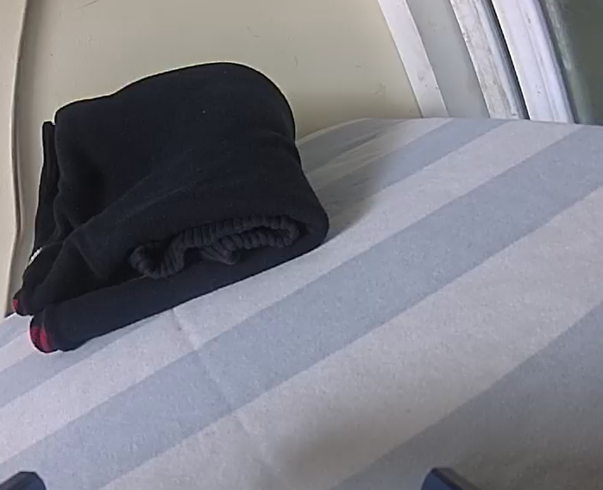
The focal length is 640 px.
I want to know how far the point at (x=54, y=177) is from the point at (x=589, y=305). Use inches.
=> Straight line: 12.7in.
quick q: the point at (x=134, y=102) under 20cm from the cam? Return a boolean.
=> false
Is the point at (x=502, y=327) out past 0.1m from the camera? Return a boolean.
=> true
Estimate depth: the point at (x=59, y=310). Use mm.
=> 320mm.
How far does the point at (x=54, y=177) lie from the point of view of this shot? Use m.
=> 0.391m, roughly.
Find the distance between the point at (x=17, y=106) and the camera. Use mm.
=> Roughly 445mm from the viewpoint.
